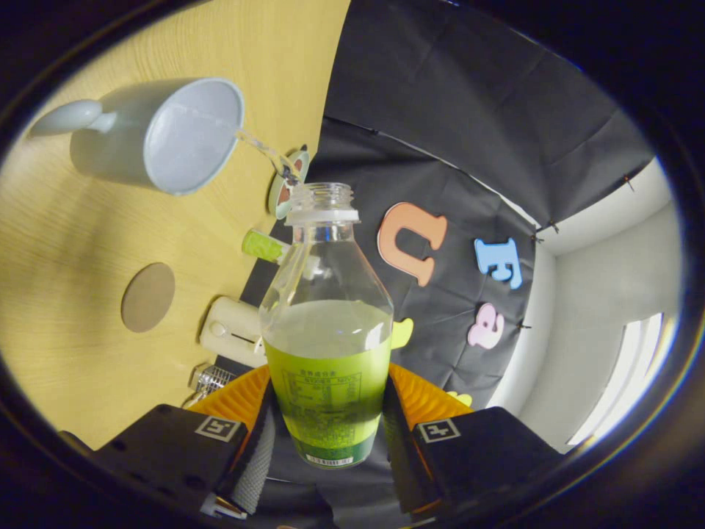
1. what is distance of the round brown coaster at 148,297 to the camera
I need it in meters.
0.258 meters
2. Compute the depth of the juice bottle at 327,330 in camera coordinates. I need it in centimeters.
9.1 centimeters
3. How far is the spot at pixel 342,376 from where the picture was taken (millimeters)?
89 millimeters
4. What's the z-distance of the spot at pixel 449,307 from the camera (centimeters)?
95.0 centimeters
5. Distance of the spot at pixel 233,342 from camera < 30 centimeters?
nope
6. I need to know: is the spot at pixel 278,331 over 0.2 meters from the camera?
nope
